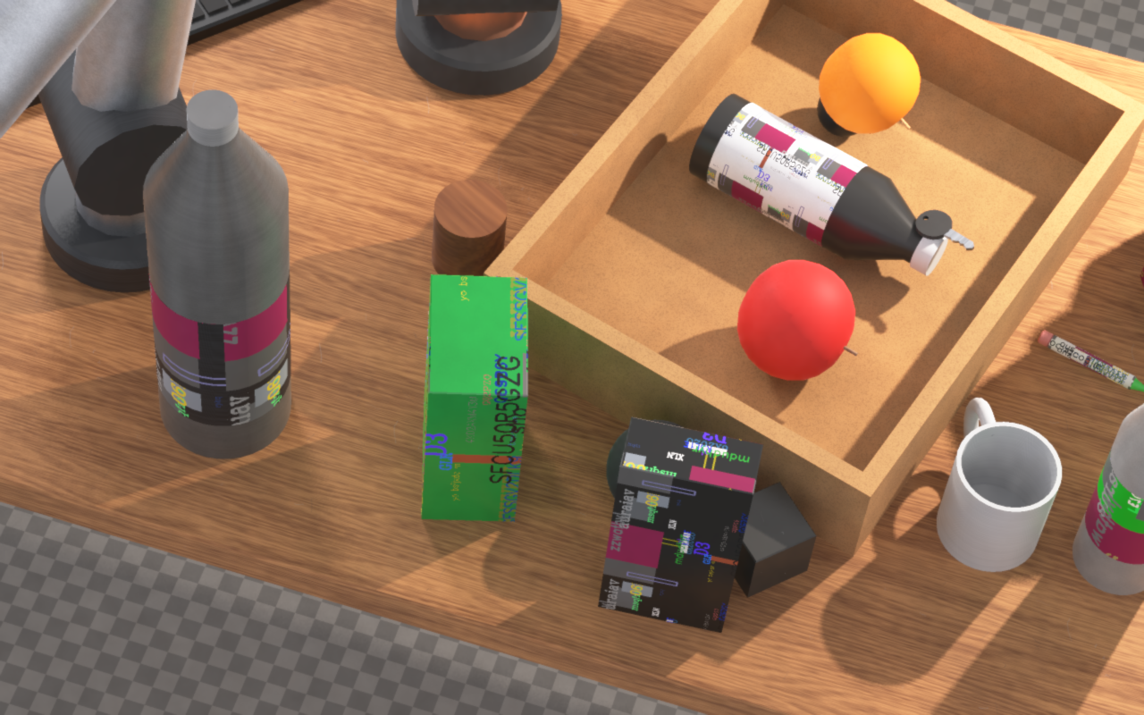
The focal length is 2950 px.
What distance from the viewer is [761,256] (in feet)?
6.836

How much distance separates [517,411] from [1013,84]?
51.6 centimetres

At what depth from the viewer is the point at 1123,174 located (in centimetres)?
214.2

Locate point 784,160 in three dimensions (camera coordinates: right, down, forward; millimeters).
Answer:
(148, -137, 2055)

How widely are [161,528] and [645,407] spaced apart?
1.081 feet

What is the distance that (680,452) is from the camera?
5.854 ft

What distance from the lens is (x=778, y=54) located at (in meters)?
2.192

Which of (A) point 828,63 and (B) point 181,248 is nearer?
(B) point 181,248

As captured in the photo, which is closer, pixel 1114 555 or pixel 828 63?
pixel 1114 555

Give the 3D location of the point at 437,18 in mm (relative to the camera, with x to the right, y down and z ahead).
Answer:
(-98, -246, 2144)

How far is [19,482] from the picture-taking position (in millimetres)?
1939

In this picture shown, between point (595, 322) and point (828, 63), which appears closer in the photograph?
point (595, 322)

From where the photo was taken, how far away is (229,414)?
1.916m

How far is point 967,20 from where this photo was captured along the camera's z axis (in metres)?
2.128

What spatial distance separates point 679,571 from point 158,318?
36.5cm

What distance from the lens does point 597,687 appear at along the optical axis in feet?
9.631

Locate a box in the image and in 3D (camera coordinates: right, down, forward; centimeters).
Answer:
(678, 524), at (6.6, 10.2, 181.5)

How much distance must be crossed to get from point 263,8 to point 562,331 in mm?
387
